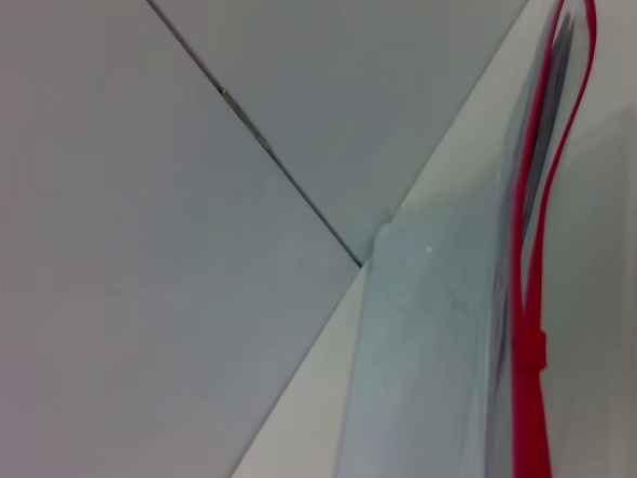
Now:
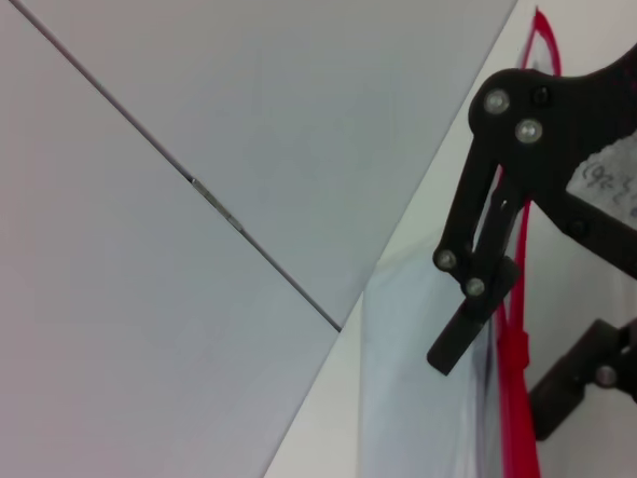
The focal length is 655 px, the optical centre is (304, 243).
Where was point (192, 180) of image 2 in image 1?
[222, 91]
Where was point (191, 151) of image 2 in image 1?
[223, 61]
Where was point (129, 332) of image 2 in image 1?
[151, 242]
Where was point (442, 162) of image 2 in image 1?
[476, 102]
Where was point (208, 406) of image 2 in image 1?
[224, 325]
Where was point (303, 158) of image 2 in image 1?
[336, 82]
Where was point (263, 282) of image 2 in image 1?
[286, 206]
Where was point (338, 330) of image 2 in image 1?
[359, 265]
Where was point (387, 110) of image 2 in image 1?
[425, 42]
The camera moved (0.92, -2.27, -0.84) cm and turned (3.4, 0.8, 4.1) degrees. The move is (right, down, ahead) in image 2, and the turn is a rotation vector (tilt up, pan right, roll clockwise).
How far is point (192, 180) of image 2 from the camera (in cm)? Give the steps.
In image 1: (222, 91)
Lens distortion: small
With the camera's turn undone = (222, 91) rotated by (-3.4, -0.8, -4.1) degrees = (205, 138)
Parallax in y = 138 - 180 = -42 px
Pixels from centre = 138 - 243 = -105 px
Depth = (focal length × move down - pixels from centre × move ahead) / parallax = (655 × (-2.27) - (-105) × (-0.84)) / (-42) = (-1486.85 - 88.2) / (-42) = -1575.05 / (-42) = 37.5 cm
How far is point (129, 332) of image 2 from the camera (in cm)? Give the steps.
In image 1: (151, 242)
Lens distortion: small
With the camera's turn undone = (151, 242) rotated by (-3.4, -0.8, -4.1) degrees = (143, 292)
Parallax in y = 292 - 332 = -40 px
Pixels from centre = 292 - 243 = 49 px
Depth = (focal length × move down - pixels from centre × move ahead) / parallax = (655 × (-2.27) - 49 × (-0.84)) / (-40) = (-1486.85 - (-41.16)) / (-40) = -1445.69 / (-40) = 36.1 cm
